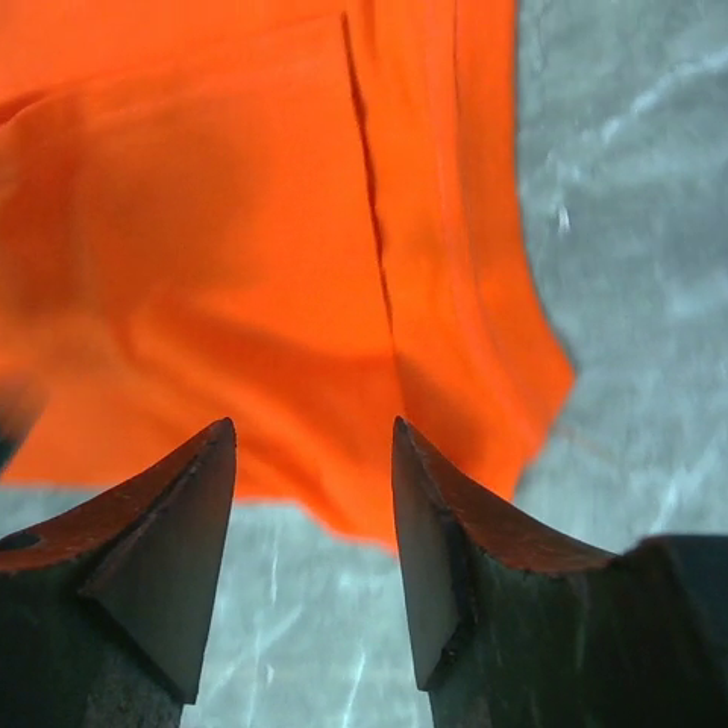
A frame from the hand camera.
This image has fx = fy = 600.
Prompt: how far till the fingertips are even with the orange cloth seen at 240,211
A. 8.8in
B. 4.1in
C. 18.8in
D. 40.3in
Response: B. 4.1in

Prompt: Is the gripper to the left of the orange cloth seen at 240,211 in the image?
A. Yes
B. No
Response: B. No

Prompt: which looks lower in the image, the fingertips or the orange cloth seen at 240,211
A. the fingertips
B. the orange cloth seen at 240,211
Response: A. the fingertips

